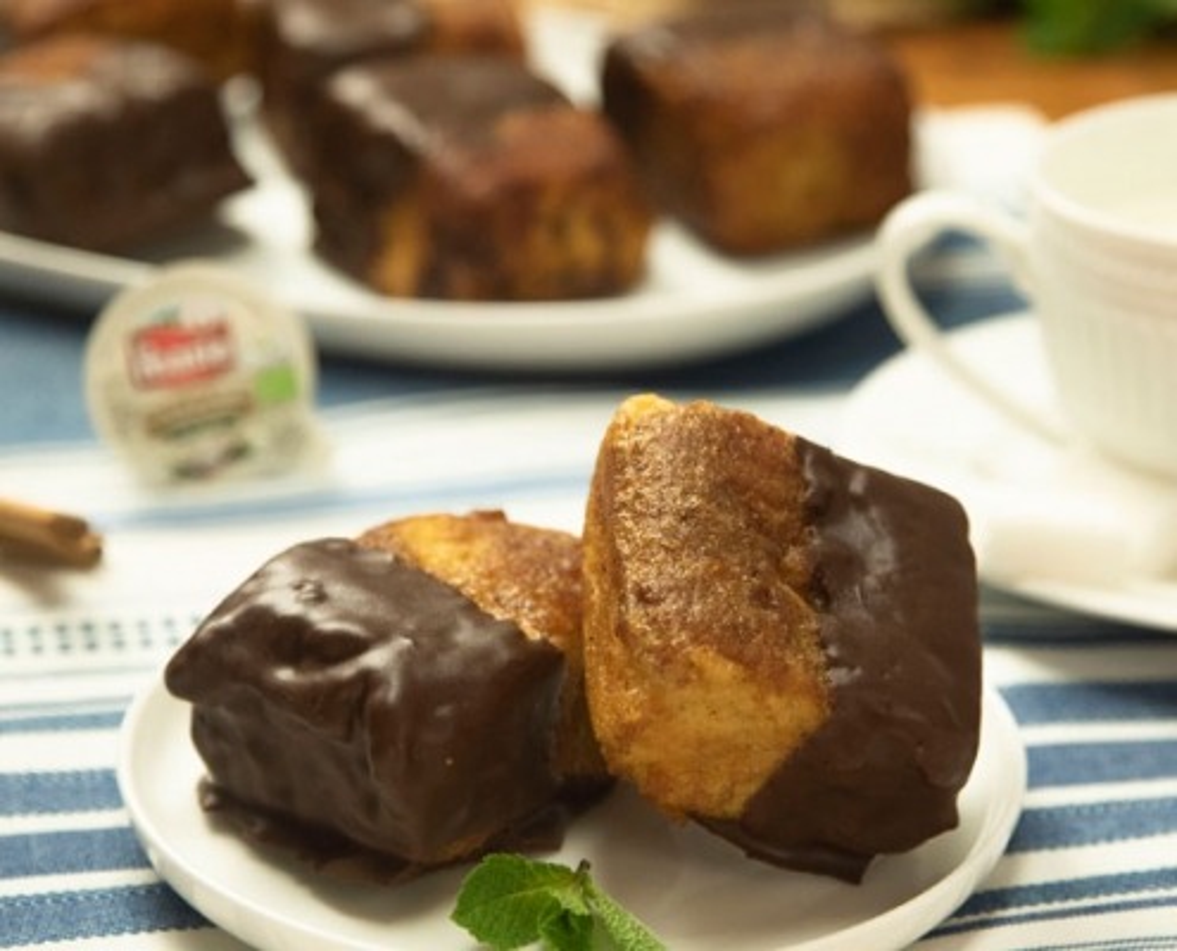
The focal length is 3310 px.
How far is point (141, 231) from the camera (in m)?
0.791
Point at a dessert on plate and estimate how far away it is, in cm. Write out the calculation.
Pixel: (778, 638)
Edge pixels: (631, 400), (911, 847)
Span in pixels = sqrt((911 - 631)**2 + (847 - 400)**2) = 527 px
Real span ~ 7.9 cm
Depth = focal length * real span / span in pixels = 3310 * 7.9 / 527 = 49.6 cm
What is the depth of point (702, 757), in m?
0.489
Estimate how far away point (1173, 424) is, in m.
0.606
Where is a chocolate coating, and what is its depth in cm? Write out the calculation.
Pixel: (876, 676)
Edge pixels: (852, 876), (904, 481)
Span in pixels = sqrt((904 - 852)**2 + (876 - 481)**2) = 398 px
Real span ~ 6.0 cm
Depth = focal length * real span / span in pixels = 3310 * 6.0 / 398 = 49.9 cm
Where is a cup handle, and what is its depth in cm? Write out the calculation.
Pixel: (916, 315)
Edge pixels: (916, 196), (1042, 438)
Span in pixels = sqrt((1042 - 916)**2 + (438 - 196)**2) = 273 px
Real span ~ 5.4 cm
Depth = focal length * real span / span in pixels = 3310 * 5.4 / 273 = 65.5 cm
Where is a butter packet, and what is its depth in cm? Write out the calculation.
Pixel: (203, 379)
Edge pixels: (93, 329), (319, 433)
Span in pixels = sqrt((319 - 93)**2 + (433 - 329)**2) = 249 px
Real span ~ 5.0 cm
Depth = focal length * real span / span in pixels = 3310 * 5.0 / 249 = 66.5 cm
